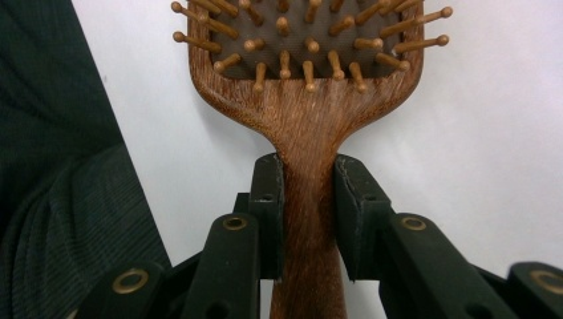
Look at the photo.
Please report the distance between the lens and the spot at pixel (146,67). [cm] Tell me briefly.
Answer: I'd say 12.7 cm.
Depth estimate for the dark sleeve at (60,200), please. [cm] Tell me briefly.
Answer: Approximately 20.7 cm.
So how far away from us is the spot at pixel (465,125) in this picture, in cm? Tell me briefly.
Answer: Approximately 12.2 cm.
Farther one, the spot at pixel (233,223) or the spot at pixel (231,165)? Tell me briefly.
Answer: The spot at pixel (231,165).
